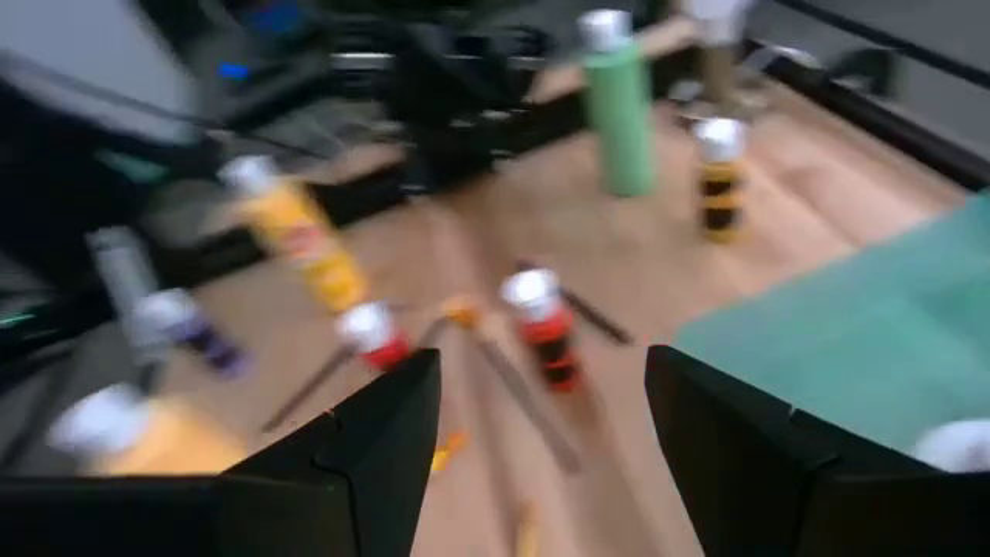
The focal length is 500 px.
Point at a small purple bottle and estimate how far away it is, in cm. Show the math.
Position in the image: (166, 310)
Opposite edges: (149, 296), (247, 364)
Apparent size = sqrt((247 - 149)^2 + (364 - 296)^2) = 119 px
Actual size ≈ 10.8 cm
Depth = focal length * actual size / apparent size = 500 * 10.8 / 119 = 45.4 cm
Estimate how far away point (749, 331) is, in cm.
35.7
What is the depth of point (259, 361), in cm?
49.9
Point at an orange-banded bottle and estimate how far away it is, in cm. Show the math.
Position in the image: (531, 288)
Opposite edges: (527, 339), (571, 317)
Apparent size = sqrt((571 - 527)^2 + (339 - 317)^2) = 49 px
Actual size ≈ 3.3 cm
Depth = focal length * actual size / apparent size = 500 * 3.3 / 49 = 33.7 cm
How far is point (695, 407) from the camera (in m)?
0.08
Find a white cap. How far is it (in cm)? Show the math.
Position in the image: (98, 427)
Opposite edges: (84, 398), (111, 452)
Apparent size = sqrt((111 - 84)^2 + (452 - 398)^2) = 60 px
Actual size ≈ 3.2 cm
Depth = focal length * actual size / apparent size = 500 * 3.2 / 60 = 26.7 cm
